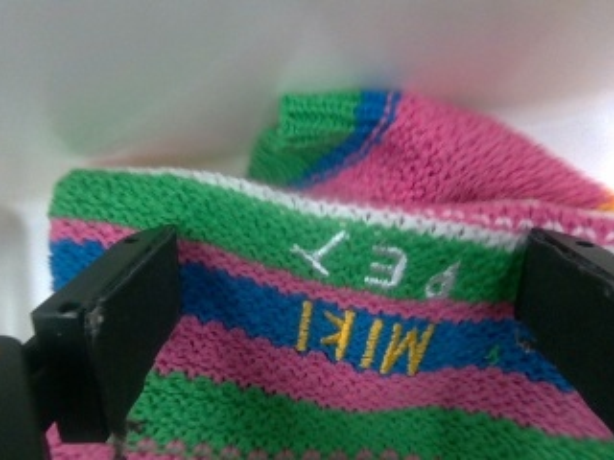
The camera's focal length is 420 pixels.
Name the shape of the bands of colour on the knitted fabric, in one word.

Stripes

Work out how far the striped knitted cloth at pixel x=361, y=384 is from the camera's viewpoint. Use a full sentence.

From the lens, the striped knitted cloth at pixel x=361, y=384 is about 9.1 cm away.

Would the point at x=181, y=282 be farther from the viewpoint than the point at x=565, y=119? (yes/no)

No.

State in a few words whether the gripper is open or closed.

Open, jaws apart

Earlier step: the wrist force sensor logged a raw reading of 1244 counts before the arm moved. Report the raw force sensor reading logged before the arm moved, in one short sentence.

The raw force sensor reading was 1244 counts.

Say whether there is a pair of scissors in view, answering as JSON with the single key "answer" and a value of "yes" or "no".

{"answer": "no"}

